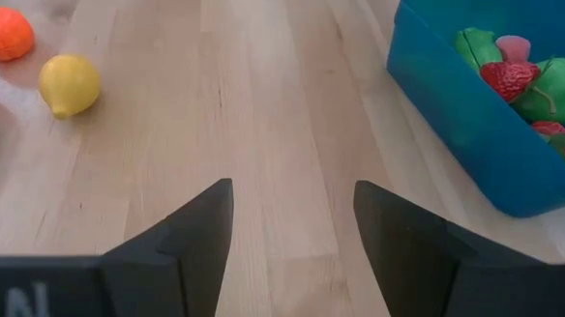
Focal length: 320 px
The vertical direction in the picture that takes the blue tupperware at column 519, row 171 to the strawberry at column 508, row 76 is up.
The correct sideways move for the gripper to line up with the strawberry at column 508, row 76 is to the right.
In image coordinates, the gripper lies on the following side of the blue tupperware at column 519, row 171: left.
